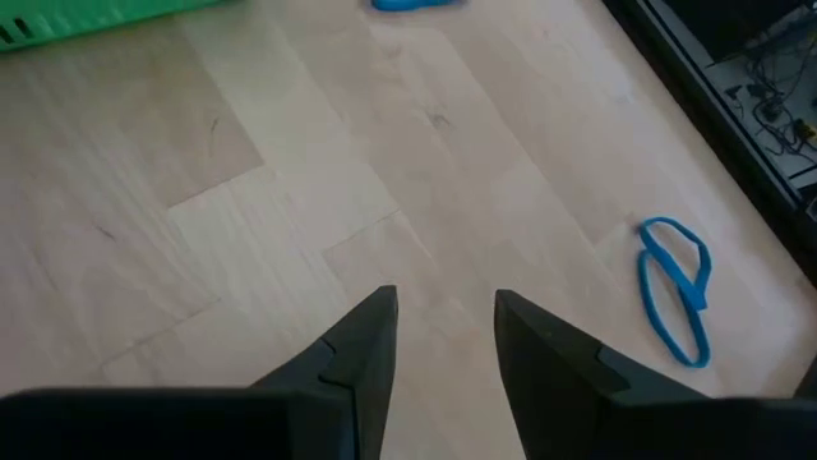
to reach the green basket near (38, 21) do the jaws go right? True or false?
false
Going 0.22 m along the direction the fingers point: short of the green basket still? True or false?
false
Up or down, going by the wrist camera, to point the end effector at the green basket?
up
